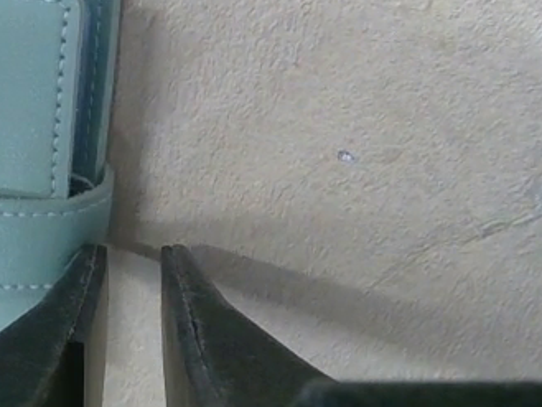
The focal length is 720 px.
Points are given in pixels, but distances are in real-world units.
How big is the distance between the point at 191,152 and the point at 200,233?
0.018 metres

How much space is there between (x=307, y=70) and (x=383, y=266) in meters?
0.041

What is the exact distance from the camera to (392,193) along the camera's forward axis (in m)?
0.138

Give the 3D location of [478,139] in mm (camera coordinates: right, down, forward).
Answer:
(35, -11, 130)

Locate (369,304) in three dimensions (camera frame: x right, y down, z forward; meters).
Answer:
(0.019, 0.020, 0.148)

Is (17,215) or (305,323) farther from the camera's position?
(305,323)

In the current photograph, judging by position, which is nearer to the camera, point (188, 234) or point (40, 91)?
point (40, 91)

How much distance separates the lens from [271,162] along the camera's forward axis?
14.0cm

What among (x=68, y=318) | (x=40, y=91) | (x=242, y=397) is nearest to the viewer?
(x=242, y=397)

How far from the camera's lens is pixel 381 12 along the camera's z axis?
0.409ft

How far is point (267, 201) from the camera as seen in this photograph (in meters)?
0.144

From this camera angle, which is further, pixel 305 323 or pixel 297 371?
pixel 305 323

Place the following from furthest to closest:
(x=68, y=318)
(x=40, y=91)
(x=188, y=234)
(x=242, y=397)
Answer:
(x=188, y=234) > (x=40, y=91) > (x=68, y=318) > (x=242, y=397)

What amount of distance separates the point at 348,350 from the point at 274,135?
1.90 inches

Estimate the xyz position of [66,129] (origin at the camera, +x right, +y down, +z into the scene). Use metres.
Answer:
(-0.036, -0.013, 0.123)

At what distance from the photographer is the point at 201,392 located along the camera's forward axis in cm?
7.5

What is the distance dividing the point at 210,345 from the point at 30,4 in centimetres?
6.4

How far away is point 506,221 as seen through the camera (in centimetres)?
13.5

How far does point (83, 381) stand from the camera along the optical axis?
88mm

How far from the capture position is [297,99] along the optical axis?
0.440 ft

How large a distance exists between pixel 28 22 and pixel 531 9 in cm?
8.1

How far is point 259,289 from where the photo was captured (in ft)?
0.500
